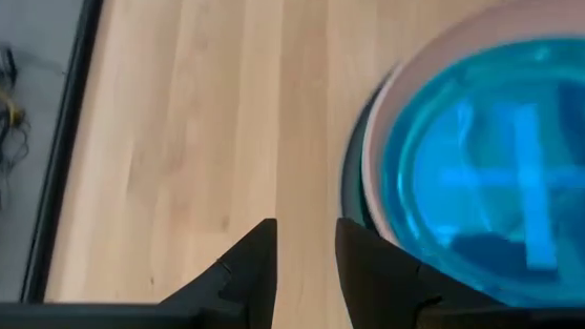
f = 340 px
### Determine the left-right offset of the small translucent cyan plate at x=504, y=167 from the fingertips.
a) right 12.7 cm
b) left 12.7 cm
a

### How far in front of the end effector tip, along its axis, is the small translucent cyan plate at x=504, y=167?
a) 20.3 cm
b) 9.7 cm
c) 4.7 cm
b

